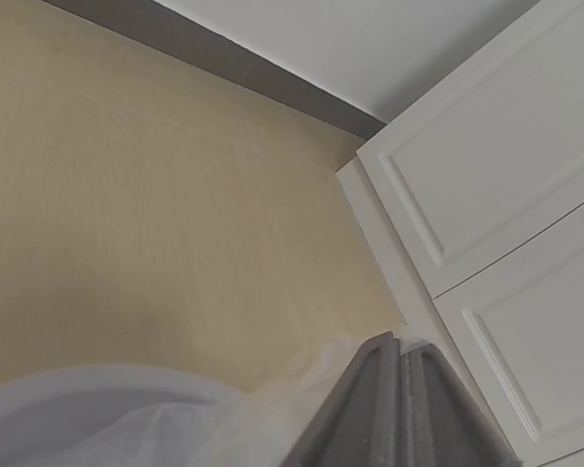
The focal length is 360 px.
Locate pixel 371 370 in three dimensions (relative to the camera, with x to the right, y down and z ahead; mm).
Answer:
(17, 32, 82)

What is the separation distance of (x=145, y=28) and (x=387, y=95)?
69.2 centimetres

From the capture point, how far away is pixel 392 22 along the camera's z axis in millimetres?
751

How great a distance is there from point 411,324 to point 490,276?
0.667 feet

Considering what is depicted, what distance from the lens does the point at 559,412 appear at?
52.3 centimetres

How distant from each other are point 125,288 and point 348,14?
691 mm

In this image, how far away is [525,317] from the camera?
22.66 inches

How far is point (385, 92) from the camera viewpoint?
0.985 metres

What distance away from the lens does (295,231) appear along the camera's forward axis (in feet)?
2.279

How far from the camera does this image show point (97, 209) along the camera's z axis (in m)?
0.450

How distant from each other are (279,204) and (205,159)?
0.166 m

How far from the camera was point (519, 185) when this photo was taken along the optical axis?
0.581 m

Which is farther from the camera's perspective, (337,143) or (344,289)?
(337,143)

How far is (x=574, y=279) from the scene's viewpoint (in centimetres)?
51.1

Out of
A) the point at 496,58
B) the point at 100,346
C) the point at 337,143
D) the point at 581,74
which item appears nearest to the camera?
the point at 100,346

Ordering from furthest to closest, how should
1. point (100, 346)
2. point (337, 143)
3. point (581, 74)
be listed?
point (337, 143)
point (581, 74)
point (100, 346)

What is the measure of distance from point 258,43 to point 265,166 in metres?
0.273

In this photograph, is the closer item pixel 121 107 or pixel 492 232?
pixel 121 107

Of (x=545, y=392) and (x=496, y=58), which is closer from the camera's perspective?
(x=545, y=392)

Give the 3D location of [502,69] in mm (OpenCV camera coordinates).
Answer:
(423, -330, 597)

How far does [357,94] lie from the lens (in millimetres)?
964

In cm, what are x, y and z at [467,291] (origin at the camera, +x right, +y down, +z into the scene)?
(33.5, 12.6, 65.9)

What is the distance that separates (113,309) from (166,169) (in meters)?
0.237
